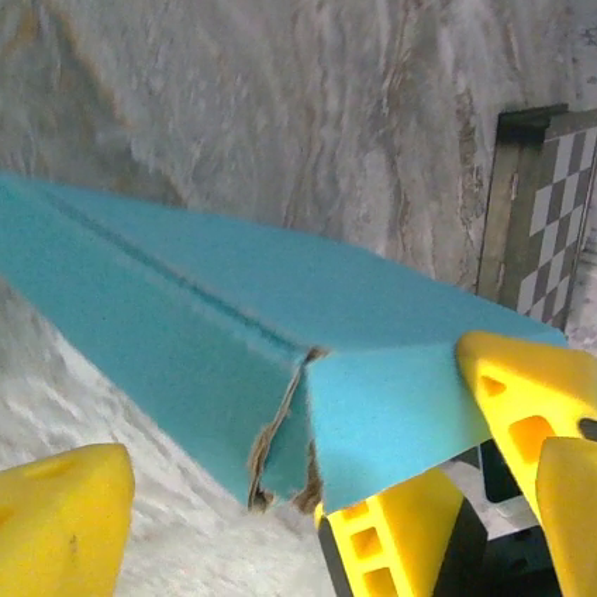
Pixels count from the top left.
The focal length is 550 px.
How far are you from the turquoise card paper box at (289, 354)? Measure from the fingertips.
0.8in
